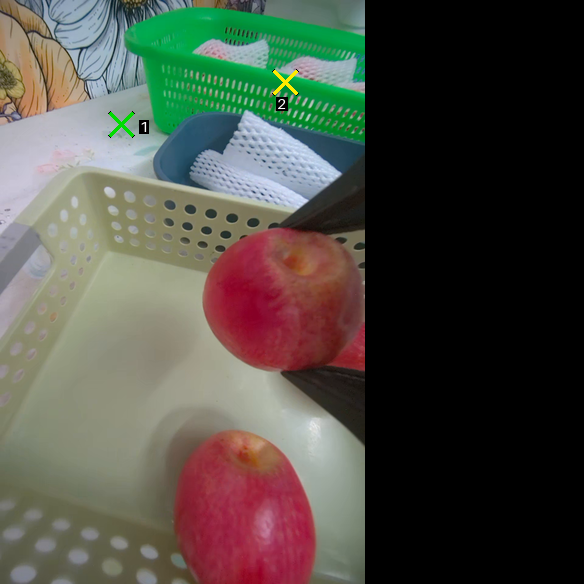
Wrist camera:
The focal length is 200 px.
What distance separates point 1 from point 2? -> Roughly 0.246 meters in a straight line.
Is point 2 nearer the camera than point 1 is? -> Yes
